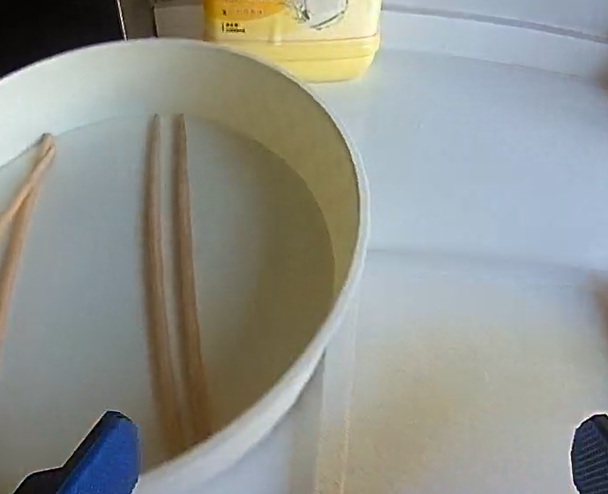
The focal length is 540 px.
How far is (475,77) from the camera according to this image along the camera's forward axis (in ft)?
1.439

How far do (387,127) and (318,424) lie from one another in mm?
233

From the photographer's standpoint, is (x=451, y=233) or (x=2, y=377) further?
(x=451, y=233)

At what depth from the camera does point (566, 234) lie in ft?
1.063

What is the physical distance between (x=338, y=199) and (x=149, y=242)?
0.106 meters

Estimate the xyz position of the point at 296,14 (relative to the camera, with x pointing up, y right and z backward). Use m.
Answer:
(0.169, -0.008, -0.369)

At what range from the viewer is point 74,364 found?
246 millimetres

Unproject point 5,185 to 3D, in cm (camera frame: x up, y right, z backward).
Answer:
(4.2, -20.2, -32.4)

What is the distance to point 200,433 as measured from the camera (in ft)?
0.741

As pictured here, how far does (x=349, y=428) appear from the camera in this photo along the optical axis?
0.239 metres

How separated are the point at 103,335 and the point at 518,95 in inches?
14.68

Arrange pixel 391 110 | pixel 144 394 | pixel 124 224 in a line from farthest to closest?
1. pixel 391 110
2. pixel 124 224
3. pixel 144 394

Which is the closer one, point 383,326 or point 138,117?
point 383,326

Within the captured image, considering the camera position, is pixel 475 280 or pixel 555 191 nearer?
pixel 475 280

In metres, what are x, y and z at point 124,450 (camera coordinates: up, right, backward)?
(-0.040, -0.037, -0.100)

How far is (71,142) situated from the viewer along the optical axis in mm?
347

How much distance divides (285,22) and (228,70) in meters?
0.082

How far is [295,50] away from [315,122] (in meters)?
0.133

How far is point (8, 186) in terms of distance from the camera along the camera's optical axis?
0.324 m

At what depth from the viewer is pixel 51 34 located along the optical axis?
15.50 inches

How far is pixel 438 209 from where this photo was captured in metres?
0.336

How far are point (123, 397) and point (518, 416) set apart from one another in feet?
0.621

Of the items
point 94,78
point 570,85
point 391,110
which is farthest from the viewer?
point 570,85
